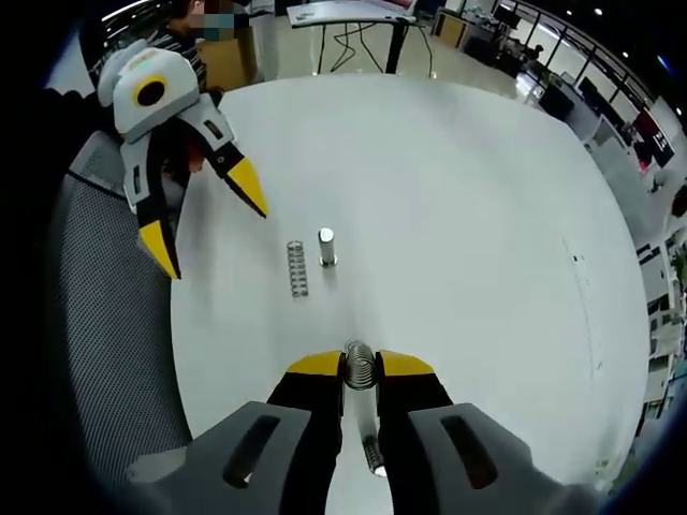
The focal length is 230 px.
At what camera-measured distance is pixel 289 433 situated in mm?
45

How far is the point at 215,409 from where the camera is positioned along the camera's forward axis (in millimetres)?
156

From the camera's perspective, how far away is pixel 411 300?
0.21 meters

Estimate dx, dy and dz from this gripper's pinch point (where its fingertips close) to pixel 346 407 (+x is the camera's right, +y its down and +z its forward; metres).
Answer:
(-0.009, 0.074, 0.044)

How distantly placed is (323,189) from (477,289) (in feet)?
0.68

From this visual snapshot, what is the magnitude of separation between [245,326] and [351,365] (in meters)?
0.13

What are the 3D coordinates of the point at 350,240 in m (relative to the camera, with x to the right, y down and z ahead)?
(-0.001, -0.014, 0.232)

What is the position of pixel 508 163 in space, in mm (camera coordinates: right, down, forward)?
(275, -160, 306)

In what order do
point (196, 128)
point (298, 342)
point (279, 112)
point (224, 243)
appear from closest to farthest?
point (196, 128) < point (298, 342) < point (224, 243) < point (279, 112)

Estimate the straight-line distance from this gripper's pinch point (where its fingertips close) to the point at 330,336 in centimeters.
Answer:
7.4

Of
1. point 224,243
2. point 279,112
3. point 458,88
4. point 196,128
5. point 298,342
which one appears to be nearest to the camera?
point 196,128

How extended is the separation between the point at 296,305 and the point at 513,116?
640 millimetres

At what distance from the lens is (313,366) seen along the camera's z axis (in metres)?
0.09

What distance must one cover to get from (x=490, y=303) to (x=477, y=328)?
0.03 metres

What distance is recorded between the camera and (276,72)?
170.2 centimetres

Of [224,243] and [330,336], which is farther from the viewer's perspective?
[224,243]

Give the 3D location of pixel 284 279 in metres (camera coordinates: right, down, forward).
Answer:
(-0.064, 0.024, 0.213)

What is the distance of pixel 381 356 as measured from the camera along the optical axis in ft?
0.34

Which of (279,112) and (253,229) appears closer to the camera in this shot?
(253,229)

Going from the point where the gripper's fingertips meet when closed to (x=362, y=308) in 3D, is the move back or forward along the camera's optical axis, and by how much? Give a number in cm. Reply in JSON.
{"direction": "forward", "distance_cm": 8.0}

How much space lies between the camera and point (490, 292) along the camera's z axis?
0.22 metres

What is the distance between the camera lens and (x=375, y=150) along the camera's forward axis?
28.5 cm

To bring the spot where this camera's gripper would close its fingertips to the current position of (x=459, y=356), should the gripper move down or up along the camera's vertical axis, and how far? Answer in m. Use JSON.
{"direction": "down", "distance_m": 0.039}

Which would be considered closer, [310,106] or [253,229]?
[253,229]

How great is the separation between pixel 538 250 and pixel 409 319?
0.740ft

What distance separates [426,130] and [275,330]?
35.3cm

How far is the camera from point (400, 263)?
0.23m
